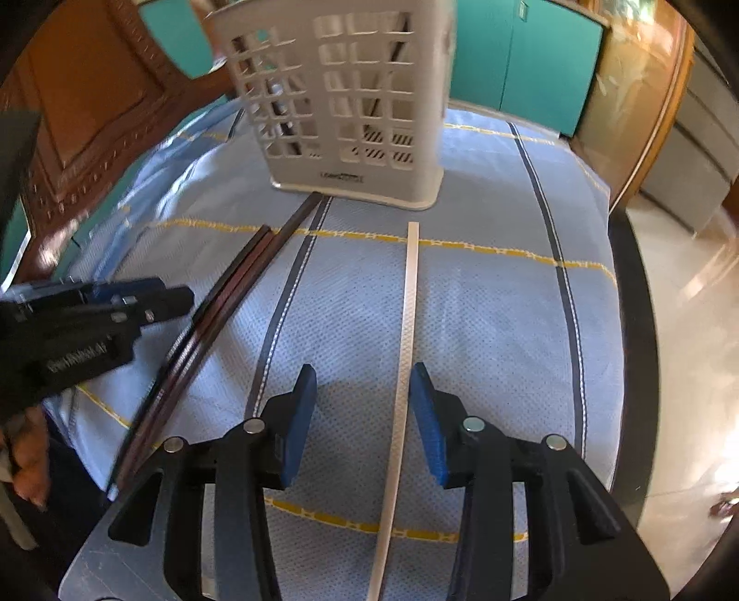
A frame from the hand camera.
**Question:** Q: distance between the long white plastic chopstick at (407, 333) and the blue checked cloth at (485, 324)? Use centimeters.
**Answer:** 4.2 centimetres

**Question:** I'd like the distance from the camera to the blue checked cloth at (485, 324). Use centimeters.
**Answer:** 13.9 centimetres

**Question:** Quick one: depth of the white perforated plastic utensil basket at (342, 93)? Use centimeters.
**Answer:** 12.6 centimetres

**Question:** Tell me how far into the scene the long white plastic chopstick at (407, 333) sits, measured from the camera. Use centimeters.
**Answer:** 14.1 centimetres

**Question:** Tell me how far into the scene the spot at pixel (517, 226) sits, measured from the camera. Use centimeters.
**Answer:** 17.0 centimetres

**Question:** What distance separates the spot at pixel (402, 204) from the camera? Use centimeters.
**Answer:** 18.5 centimetres

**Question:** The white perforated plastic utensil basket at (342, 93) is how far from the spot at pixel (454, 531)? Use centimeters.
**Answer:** 22.4 centimetres

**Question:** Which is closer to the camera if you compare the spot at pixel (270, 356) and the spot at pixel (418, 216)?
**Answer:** the spot at pixel (270, 356)

